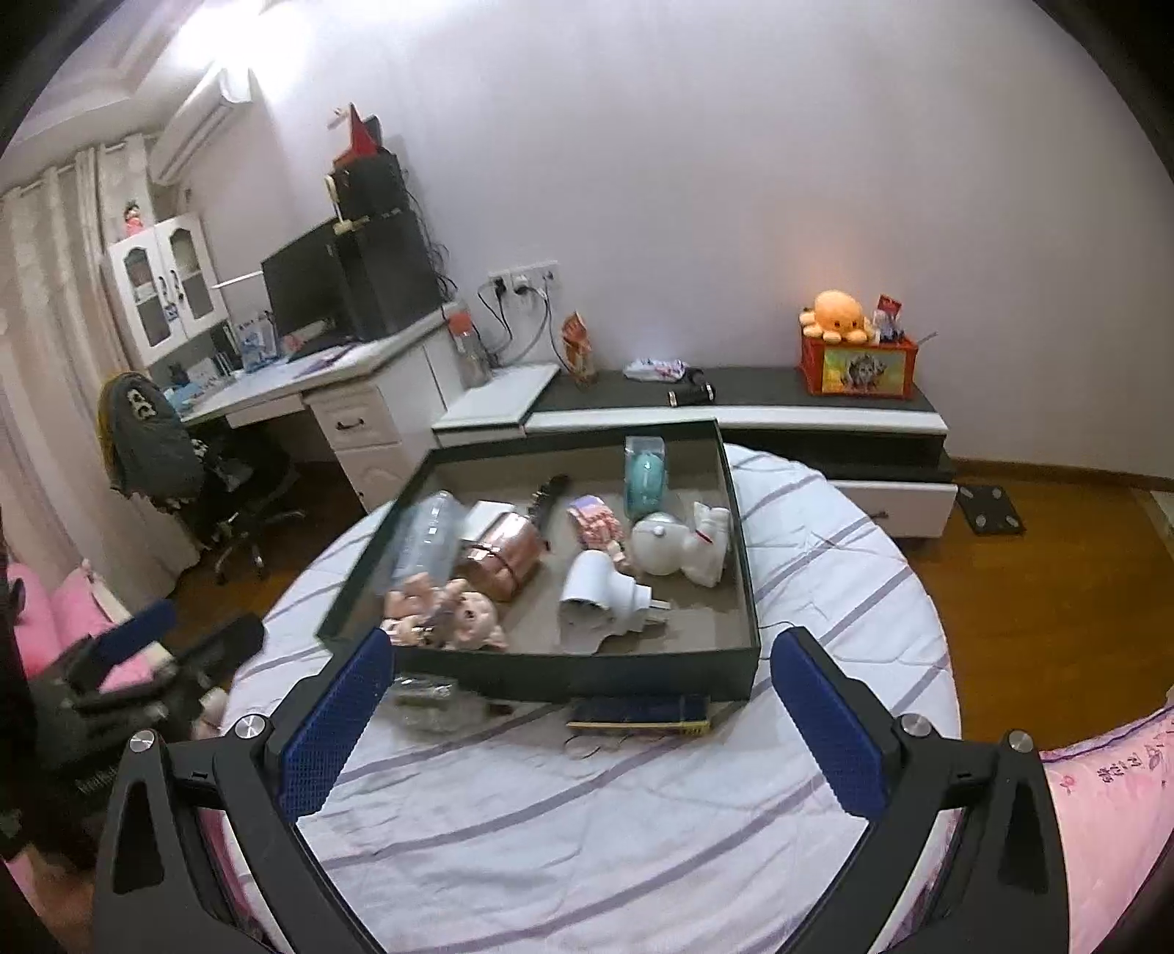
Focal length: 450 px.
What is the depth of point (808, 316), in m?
1.048
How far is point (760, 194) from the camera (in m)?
0.978
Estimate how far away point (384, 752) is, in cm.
24.0
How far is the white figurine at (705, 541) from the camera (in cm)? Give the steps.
True size ≈ 5.1 cm
Edge pixels: (697, 583), (713, 508)
Apparent size = sqrt((713 - 697)^2 + (583 - 508)^2) = 77 px
Distance from the camera = focal length * true size / apparent size = 450 * 5.1 / 77 = 29.8 cm
